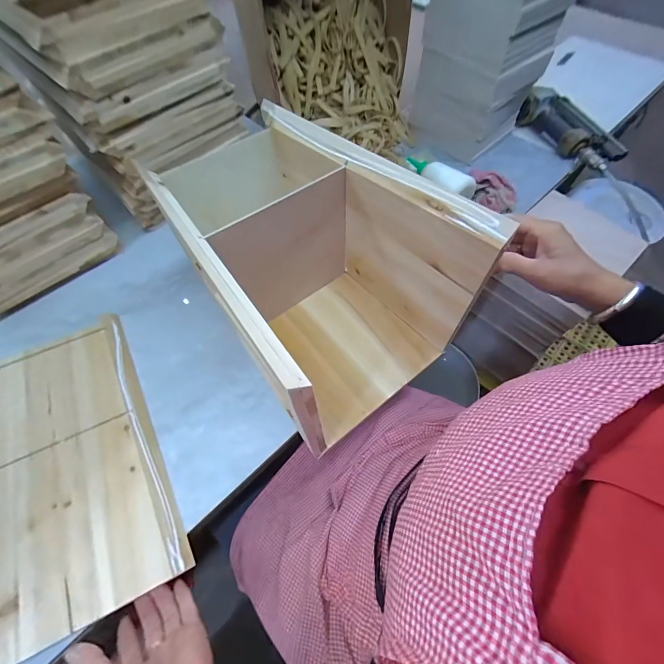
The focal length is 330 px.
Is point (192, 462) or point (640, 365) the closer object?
point (640, 365)

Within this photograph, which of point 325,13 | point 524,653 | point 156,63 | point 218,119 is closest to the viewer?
point 524,653

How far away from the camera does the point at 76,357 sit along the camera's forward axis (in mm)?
466

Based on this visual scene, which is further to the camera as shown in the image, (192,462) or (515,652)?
(192,462)

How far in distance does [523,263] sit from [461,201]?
125 mm

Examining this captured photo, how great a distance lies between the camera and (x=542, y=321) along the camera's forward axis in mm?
610

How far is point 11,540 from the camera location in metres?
0.361

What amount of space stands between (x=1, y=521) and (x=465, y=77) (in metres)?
0.932

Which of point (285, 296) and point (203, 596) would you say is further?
point (203, 596)

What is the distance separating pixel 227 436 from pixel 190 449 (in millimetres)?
49

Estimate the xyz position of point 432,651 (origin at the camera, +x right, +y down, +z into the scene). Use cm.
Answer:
(4.6, 14.7, 15.0)

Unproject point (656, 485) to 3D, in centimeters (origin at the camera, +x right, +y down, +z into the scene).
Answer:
(13.8, 6.5, 13.8)

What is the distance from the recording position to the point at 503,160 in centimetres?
69.2

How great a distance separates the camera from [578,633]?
11.9cm

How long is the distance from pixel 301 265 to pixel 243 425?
0.234 m

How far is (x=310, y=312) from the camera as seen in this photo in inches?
19.71

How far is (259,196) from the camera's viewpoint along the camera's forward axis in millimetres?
465

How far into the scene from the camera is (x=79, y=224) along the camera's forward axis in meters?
0.502

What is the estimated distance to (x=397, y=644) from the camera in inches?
6.79

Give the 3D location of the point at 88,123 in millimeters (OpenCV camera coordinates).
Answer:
(-317, -272, 425)

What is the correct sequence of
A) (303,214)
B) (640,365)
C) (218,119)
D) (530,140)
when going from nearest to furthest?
(640,365) → (303,214) → (218,119) → (530,140)

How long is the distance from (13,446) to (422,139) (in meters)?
0.865

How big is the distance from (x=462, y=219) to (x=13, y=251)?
602 millimetres
